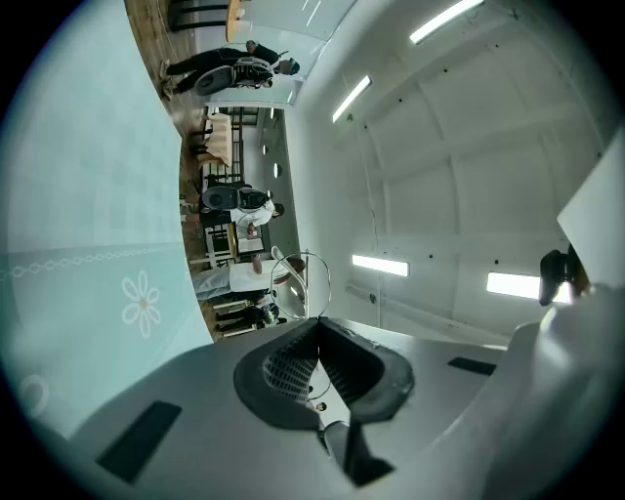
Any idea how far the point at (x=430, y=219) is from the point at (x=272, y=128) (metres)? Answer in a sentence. The estimated distance from the point at (x=272, y=128) to the point at (x=430, y=219) is 5.787m.
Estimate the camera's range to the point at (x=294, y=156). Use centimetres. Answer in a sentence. The point at (x=294, y=156) has a depth from the camera of 363.0cm.
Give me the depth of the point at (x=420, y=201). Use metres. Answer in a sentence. The point at (x=420, y=201) appears at a camera distance of 2.310m.
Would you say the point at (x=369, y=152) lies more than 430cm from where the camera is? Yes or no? no
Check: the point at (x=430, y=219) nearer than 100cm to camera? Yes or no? no
